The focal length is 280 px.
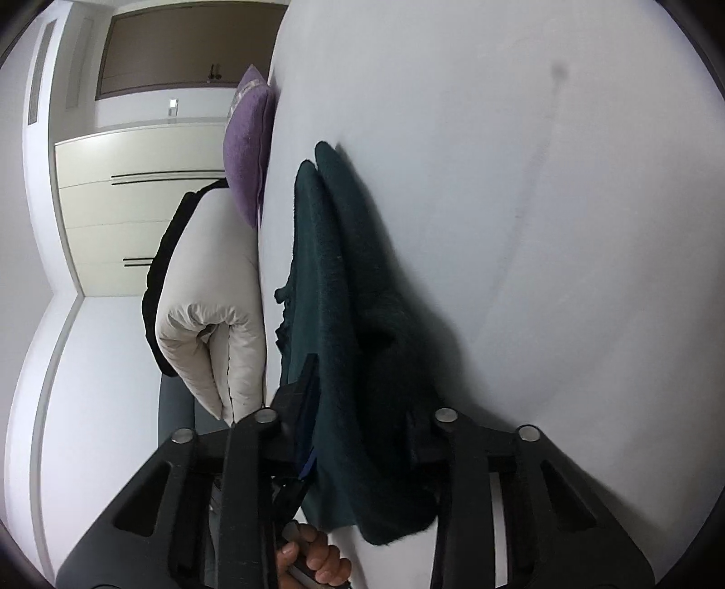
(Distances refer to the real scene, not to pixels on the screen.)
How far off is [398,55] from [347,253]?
0.130m

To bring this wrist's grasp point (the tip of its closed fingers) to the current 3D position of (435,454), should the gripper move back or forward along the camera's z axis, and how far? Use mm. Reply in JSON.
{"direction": "back", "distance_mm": 60}

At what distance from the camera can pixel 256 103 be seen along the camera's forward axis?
477mm

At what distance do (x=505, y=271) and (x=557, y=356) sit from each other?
34 mm

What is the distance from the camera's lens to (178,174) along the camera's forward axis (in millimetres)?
1910

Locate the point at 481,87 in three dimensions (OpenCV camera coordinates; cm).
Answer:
(4.9, -8.0, 7.9)

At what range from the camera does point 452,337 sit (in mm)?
111

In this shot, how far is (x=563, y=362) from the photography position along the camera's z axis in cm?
6.4

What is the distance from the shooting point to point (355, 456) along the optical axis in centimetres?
10.0

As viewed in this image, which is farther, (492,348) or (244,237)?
(244,237)

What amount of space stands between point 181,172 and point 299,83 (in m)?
2.272

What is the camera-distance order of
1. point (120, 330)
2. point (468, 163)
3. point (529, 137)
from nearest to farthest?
point (529, 137)
point (468, 163)
point (120, 330)

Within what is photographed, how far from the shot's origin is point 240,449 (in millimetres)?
63

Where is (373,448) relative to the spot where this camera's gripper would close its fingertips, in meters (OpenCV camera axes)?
(0.006, 0.030, -0.025)

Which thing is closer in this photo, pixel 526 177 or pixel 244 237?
pixel 526 177

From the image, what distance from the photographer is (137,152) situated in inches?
63.44

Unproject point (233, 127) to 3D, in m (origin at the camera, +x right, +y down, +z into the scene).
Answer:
(-0.300, -0.396, 0.538)

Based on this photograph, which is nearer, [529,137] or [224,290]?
[529,137]

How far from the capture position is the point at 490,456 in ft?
0.209

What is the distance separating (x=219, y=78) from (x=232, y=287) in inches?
100.98

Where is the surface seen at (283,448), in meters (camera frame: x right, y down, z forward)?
(-0.021, 0.045, 0.068)

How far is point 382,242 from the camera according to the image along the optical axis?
0.157m

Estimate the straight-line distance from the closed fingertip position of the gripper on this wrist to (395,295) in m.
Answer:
0.040

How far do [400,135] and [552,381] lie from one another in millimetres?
135

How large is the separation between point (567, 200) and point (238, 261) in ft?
2.419

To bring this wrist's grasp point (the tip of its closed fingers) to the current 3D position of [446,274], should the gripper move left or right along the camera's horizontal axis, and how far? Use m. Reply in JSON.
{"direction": "right", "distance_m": 0.037}

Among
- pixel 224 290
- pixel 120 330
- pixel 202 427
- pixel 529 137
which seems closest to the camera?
pixel 529 137
